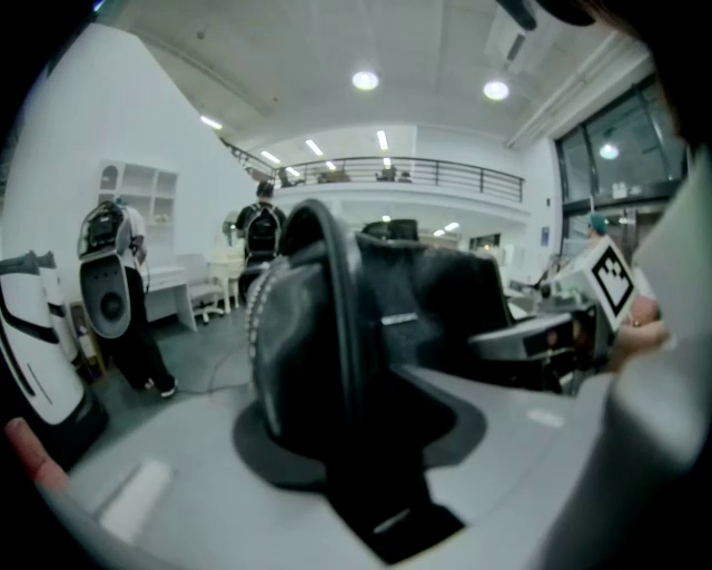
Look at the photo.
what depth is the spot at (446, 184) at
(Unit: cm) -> It's about 373.9 cm away.
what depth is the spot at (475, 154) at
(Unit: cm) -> It's about 370.6 cm away.
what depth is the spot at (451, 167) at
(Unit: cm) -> It's about 359.4 cm away.
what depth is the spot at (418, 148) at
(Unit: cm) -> It's about 419.0 cm away.
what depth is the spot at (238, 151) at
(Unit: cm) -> It's about 327.4 cm away.
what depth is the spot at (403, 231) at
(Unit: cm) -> It's about 68.7 cm away.
